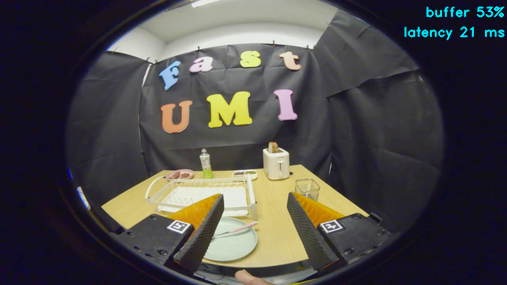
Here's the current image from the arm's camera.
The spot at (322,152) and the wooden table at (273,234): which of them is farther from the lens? the spot at (322,152)
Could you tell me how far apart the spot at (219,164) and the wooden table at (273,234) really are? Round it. 31 in
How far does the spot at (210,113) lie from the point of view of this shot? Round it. 36 in
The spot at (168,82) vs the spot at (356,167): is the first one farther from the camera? yes
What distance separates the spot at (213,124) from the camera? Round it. 37 in
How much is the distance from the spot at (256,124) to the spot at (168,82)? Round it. 38 in
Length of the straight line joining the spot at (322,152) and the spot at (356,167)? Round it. 15 in
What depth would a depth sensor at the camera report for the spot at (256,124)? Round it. 38 in
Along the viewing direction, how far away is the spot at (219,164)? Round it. 38 in
